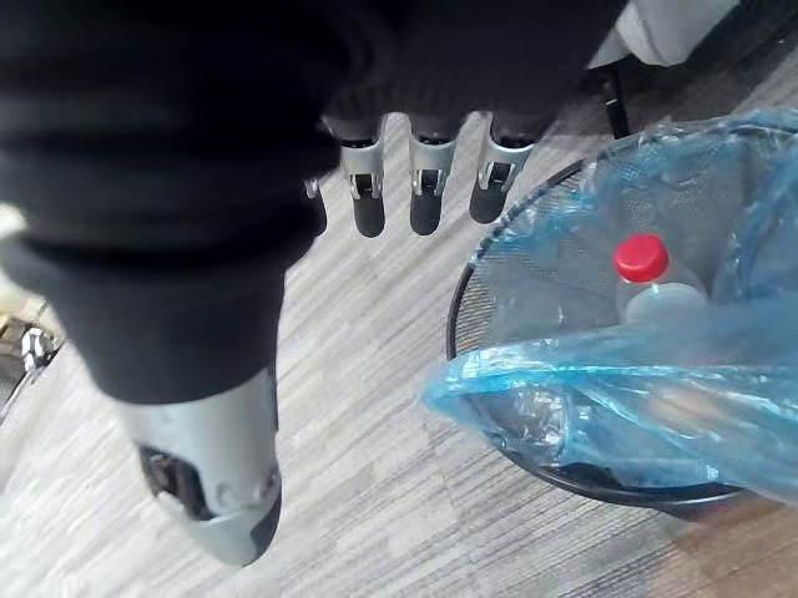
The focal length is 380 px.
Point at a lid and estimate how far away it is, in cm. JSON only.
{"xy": [641, 256], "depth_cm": 23.8}
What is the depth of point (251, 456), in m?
0.10
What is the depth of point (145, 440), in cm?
8.0
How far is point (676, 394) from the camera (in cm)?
15.5
